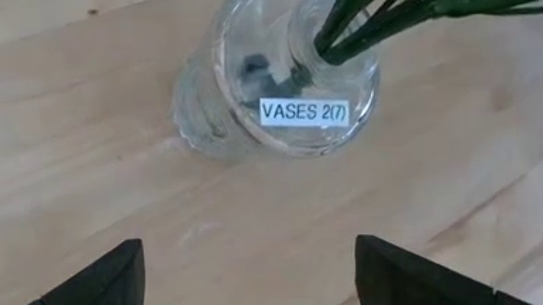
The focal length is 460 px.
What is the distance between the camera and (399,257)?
0.094 m

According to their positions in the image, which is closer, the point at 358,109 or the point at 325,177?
the point at 358,109

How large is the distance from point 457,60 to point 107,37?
22.8 cm

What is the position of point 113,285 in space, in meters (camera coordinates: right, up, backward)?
(-0.028, -0.024, -0.077)

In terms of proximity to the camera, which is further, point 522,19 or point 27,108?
point 522,19

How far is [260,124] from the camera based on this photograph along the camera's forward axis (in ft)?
0.503

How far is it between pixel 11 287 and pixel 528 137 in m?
0.341

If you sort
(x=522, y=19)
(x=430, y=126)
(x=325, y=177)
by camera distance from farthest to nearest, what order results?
(x=522, y=19) → (x=430, y=126) → (x=325, y=177)

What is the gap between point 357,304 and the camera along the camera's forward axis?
26.0 cm

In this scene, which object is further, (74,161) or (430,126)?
(430,126)

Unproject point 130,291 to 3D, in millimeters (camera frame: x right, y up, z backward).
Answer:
(-28, -28, -87)

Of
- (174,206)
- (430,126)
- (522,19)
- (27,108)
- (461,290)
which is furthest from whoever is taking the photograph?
(522,19)

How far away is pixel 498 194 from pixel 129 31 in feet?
0.855

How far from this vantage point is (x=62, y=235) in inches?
7.34

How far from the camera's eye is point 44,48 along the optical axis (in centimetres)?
19.2

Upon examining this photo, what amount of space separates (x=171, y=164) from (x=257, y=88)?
0.079 meters

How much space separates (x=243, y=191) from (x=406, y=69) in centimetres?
13.7

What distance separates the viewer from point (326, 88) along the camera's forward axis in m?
0.162

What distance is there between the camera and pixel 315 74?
0.520ft

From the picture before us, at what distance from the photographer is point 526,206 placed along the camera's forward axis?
34.0 cm

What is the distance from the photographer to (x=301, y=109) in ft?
0.521

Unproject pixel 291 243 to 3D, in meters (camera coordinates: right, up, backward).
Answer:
(0.010, -0.048, -0.244)

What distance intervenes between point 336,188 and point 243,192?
0.190 ft
